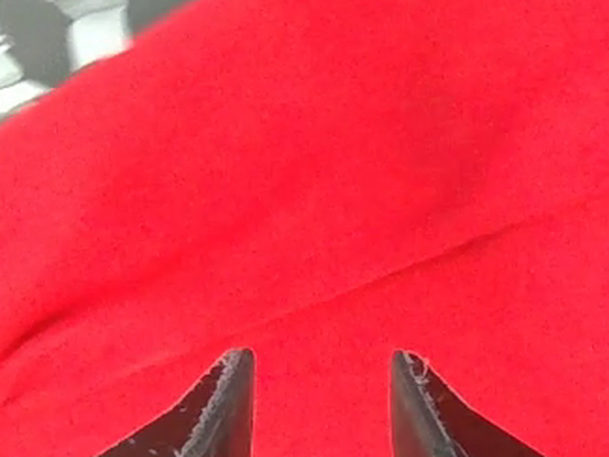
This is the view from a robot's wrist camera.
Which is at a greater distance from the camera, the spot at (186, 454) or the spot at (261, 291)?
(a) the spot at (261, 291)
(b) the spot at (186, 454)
a
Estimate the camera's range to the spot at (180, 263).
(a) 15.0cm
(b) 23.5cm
b
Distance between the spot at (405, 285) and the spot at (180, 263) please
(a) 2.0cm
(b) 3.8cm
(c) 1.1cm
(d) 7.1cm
d
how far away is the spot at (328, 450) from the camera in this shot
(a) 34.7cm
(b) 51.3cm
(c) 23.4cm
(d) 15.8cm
c
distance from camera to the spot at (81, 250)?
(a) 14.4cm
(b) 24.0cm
b
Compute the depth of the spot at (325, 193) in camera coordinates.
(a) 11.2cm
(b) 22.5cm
b
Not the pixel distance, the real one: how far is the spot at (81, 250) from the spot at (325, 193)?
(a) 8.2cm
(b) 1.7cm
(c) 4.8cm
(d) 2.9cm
a
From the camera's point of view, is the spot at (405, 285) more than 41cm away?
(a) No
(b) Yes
a
